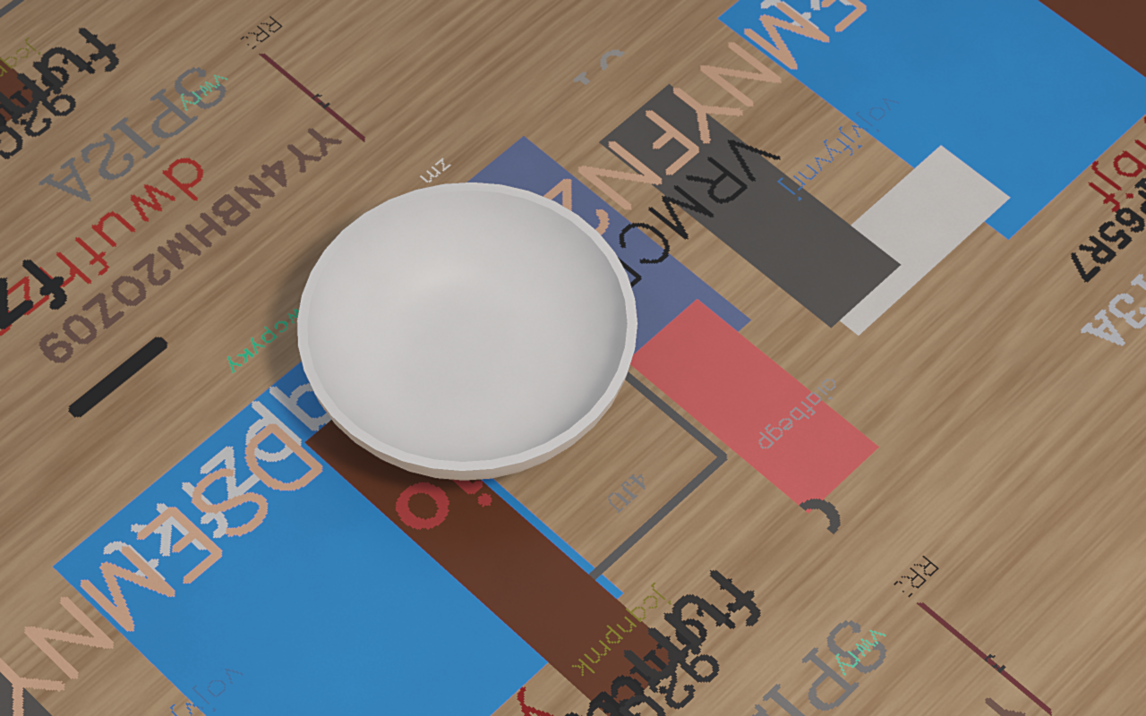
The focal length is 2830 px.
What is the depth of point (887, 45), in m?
0.95
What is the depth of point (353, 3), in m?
0.96
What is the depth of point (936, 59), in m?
0.94
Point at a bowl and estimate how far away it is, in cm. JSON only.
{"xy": [467, 330], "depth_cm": 88.4}
